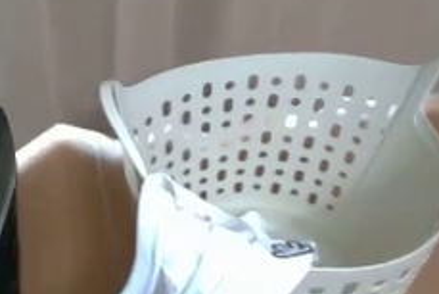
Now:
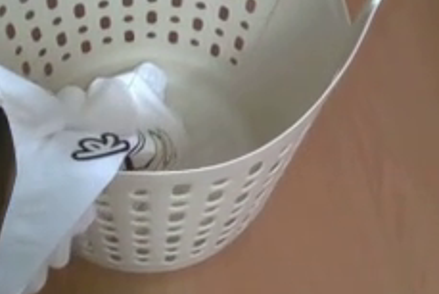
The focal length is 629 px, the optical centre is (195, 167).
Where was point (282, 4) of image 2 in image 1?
[381, 154]
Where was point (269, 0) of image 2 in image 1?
[367, 152]
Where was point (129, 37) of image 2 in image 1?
[238, 188]
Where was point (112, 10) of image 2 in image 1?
[229, 164]
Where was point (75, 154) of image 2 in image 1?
[274, 254]
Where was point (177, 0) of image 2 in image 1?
[283, 156]
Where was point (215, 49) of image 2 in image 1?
[313, 197]
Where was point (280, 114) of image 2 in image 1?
[383, 248]
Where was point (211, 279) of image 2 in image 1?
out of view
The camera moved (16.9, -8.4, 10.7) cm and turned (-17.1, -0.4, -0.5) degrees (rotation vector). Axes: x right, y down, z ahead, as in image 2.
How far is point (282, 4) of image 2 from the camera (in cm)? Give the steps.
In image 1: (381, 154)
Lens distortion: small
Corrected for the turn = (381, 154) rotated by (17.1, 0.4, 0.5) degrees = (397, -39)
Parallax in x = 397 − 282 = 115 px
Pixels from centre = 397 − 195 = 202 px
Depth = (focal length × move right − pixels from centre × move ahead) ÷ parallax = (629 × 16.9 − 202 × 10.7) ÷ 115 = (10630.1 − 2161.4) ÷ 115 = 8468.7 ÷ 115 = 73.6 cm
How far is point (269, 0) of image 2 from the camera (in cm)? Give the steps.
In image 1: (367, 152)
Lens distortion: small
Corrected for the turn = (367, 152) rotated by (17.1, 0.4, 0.5) degrees = (382, -42)
Parallax in x = 382 − 269 = 113 px
Pixels from centre = 382 − 195 = 187 px
Depth = (focal length × move right − pixels from centre × move ahead) ÷ parallax = (629 × 16.9 − 187 × 10.7) ÷ 113 = (10630.1 − 2000.9) ÷ 113 = 8629.2 ÷ 113 = 76.4 cm
